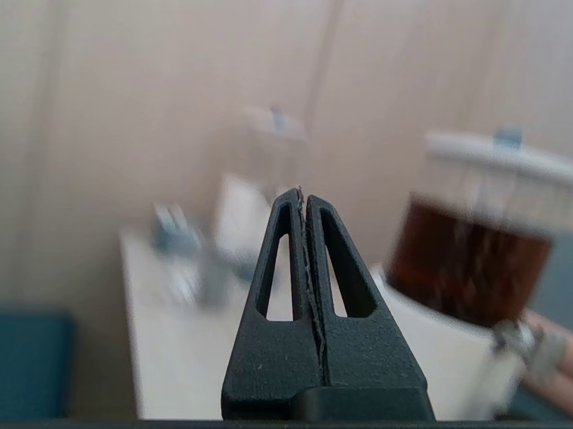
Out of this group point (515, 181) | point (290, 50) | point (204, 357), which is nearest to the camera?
point (515, 181)

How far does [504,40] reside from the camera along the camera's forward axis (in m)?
1.65

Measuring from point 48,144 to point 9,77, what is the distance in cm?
19.3

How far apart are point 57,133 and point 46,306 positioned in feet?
1.84

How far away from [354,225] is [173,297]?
36.86 inches

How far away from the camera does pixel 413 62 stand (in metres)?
1.52

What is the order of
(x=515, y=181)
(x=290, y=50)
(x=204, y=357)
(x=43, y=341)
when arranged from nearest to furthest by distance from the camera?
(x=515, y=181), (x=204, y=357), (x=43, y=341), (x=290, y=50)

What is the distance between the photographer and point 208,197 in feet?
4.39

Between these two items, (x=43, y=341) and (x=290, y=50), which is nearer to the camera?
(x=43, y=341)

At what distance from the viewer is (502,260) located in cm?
45.9

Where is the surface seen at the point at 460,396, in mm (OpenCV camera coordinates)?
(202, 213, 463)

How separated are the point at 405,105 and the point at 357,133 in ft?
0.78

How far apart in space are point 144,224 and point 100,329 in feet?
1.35

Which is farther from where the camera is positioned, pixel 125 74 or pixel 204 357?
pixel 125 74

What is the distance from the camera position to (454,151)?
49.7cm

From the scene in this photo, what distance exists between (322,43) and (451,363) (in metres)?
1.17

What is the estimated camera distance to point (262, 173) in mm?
1194

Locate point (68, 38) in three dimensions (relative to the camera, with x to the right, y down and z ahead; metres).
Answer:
(-0.592, -0.480, 1.030)

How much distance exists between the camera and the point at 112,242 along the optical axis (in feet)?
4.08

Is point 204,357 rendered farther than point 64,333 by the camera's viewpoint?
No

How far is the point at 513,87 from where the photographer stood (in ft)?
5.26

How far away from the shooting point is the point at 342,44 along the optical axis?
1.38m

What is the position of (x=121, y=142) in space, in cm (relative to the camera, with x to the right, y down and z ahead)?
(-50.5, -22.0, 116.7)
